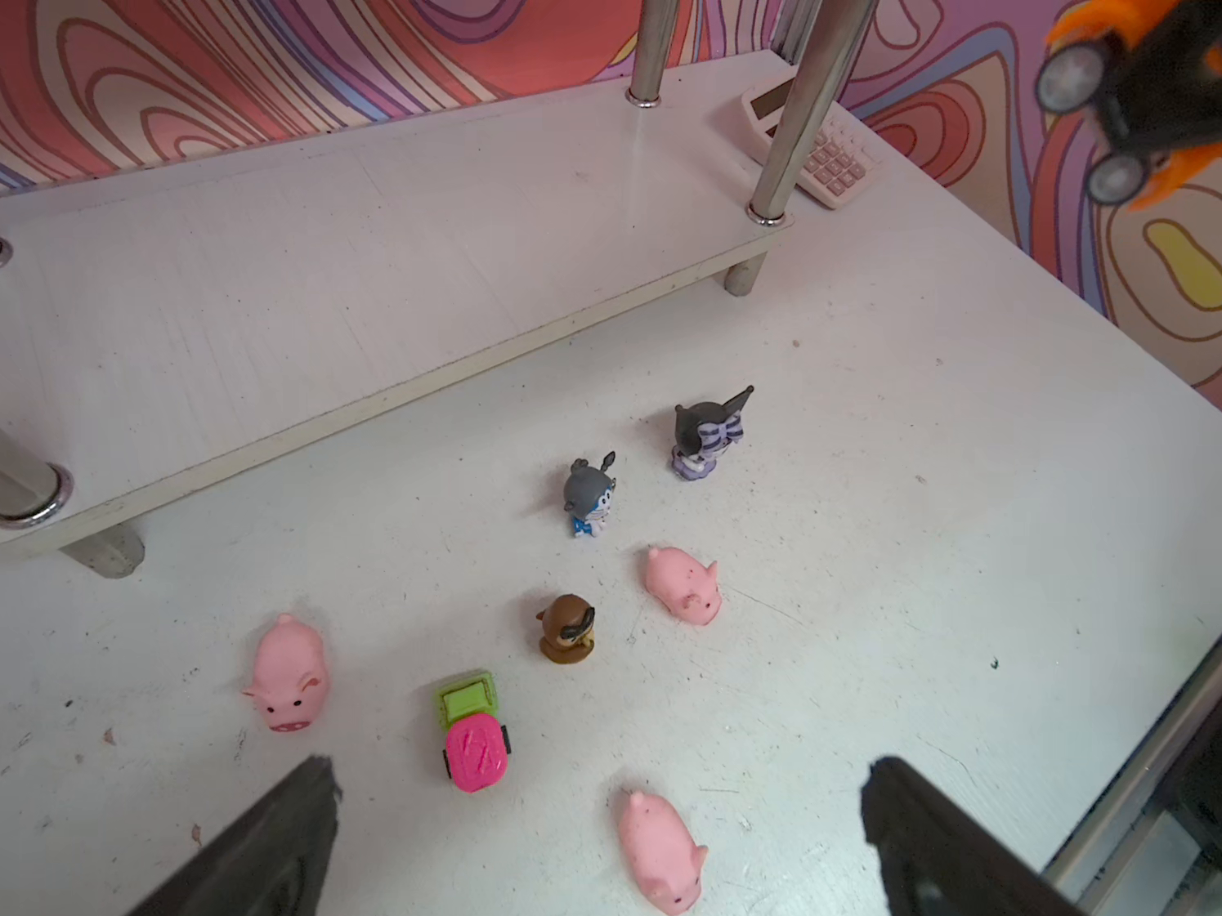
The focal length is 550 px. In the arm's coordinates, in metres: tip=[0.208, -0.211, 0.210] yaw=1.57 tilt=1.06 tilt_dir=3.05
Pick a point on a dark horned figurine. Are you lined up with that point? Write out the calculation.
Dark horned figurine: at (706, 430)
Going straight down, the gripper lands at: (532, 839)
Error right in the picture: about 0.085 m
Error up in the picture: about 0.188 m
Picture right, in the arm's axes = (cos(yaw), sin(yaw)) = (cos(1.57), sin(1.57)) = (0.001, 1.000)
Picture up, in the arm's axes = (-sin(yaw), cos(yaw)) = (-1.000, 0.001)
Move = error right * picture right + error up * picture up = 0.085 * (0.001, 1.000) + 0.188 * (-1.000, 0.001) = (-0.188, 0.085) m
Goal = tip + move = (0.208, -0.211) + (-0.188, 0.085) = (0.020, -0.126) m
Distance to move = sqrt((-0.188)^2 + 0.085^2) = 0.206 m
Lined up (within 0.02 m)? 0.206 >= 0.02, so no
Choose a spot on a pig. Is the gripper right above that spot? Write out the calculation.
Pig: at (663, 852)
Going straight down, the gripper lands at: (532, 839)
Error right in the picture: about 0.055 m
Error up in the picture: about -0.005 m
Picture right, in the arm's axes = (cos(yaw), sin(yaw)) = (cos(1.57), sin(1.57)) = (0.001, 1.000)
Picture up, in the arm's axes = (-sin(yaw), cos(yaw)) = (-1.000, 0.001)
Move = error right * picture right + error up * picture up = 0.055 * (0.001, 1.000) + (-0.005) * (-1.000, 0.001) = (0.005, 0.055) m
Goal = tip + move = (0.208, -0.211) + (0.005, 0.055) = (0.213, -0.156) m
Distance to move = sqrt(0.005^2 + 0.055^2) = 0.055 m
Lined up (within 0.02 m)? 0.055 >= 0.02, so no
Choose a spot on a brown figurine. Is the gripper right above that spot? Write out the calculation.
Brown figurine: at (567, 627)
Going straight down, the gripper lands at: (532, 839)
Error right in the picture: about 0.009 m
Error up in the picture: about 0.080 m
Picture right, in the arm's axes = (cos(yaw), sin(yaw)) = (cos(1.57), sin(1.57)) = (0.001, 1.000)
Picture up, in the arm's axes = (-sin(yaw), cos(yaw)) = (-1.000, 0.001)
Move = error right * picture right + error up * picture up = 0.009 * (0.001, 1.000) + 0.080 * (-1.000, 0.001) = (-0.080, 0.009) m
Goal = tip + move = (0.208, -0.211) + (-0.080, 0.009) = (0.128, -0.202) m
Distance to move = sqrt((-0.080)^2 + 0.009^2) = 0.081 m
Lined up (within 0.02 m)? 0.081 >= 0.02, so no
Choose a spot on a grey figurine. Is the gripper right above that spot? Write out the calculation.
Grey figurine: at (589, 497)
Going straight down, the gripper lands at: (532, 839)
Error right in the picture: about 0.019 m
Error up in the picture: about 0.152 m
Picture right, in the arm's axes = (cos(yaw), sin(yaw)) = (cos(1.57), sin(1.57)) = (0.001, 1.000)
Picture up, in the arm's axes = (-sin(yaw), cos(yaw)) = (-1.000, 0.001)
Move = error right * picture right + error up * picture up = 0.019 * (0.001, 1.000) + 0.152 * (-1.000, 0.001) = (-0.152, 0.019) m
Goal = tip + move = (0.208, -0.211) + (-0.152, 0.019) = (0.056, -0.192) m
Distance to move = sqrt((-0.152)^2 + 0.019^2) = 0.153 m
Lined up (within 0.02 m)? 0.153 >= 0.02, so no
